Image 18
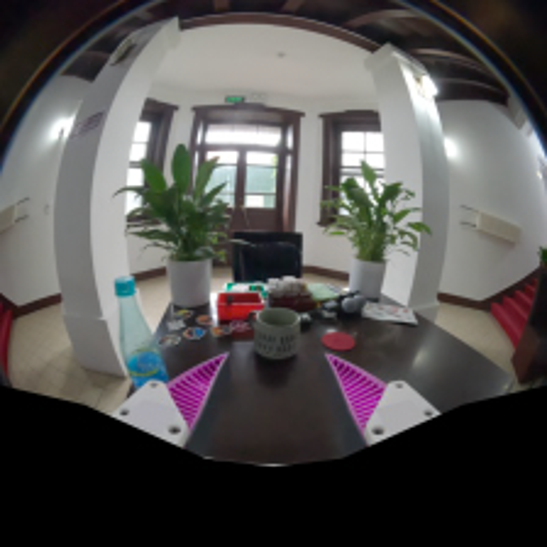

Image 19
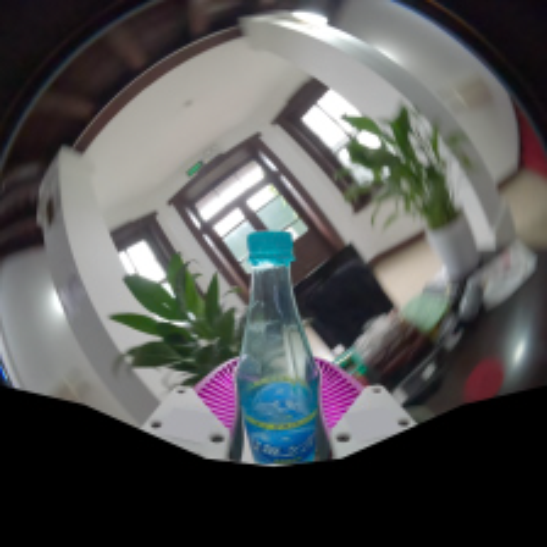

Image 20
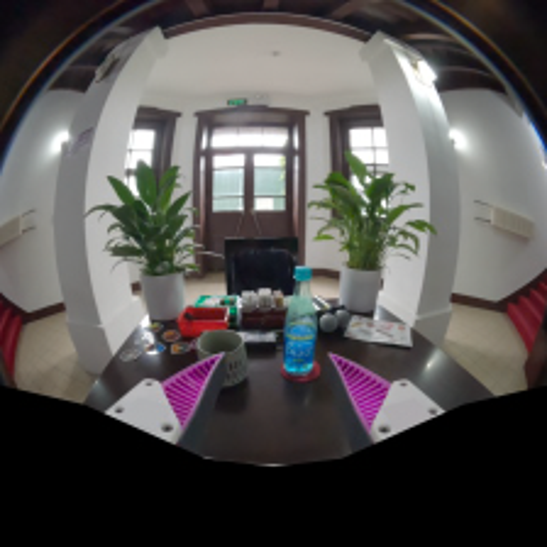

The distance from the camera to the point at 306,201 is 3.34 meters.
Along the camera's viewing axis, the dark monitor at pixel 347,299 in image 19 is 0.89 meters out.
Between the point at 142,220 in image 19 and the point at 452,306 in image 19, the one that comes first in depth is the point at 452,306 in image 19.
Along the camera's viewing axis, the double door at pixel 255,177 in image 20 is 3.53 meters out.
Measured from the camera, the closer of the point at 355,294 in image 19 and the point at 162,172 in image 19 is the point at 355,294 in image 19.
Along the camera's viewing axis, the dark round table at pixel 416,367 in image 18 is 0.38 meters out.
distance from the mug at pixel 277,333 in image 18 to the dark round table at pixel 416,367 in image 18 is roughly 0.35 meters
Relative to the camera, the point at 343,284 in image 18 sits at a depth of 3.33 meters.
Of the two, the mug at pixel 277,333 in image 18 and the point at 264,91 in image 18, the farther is the point at 264,91 in image 18.
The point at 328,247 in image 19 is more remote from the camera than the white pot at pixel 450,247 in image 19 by 3.16 meters.
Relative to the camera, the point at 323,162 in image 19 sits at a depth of 2.98 meters.
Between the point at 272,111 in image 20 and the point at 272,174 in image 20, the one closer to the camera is the point at 272,111 in image 20.
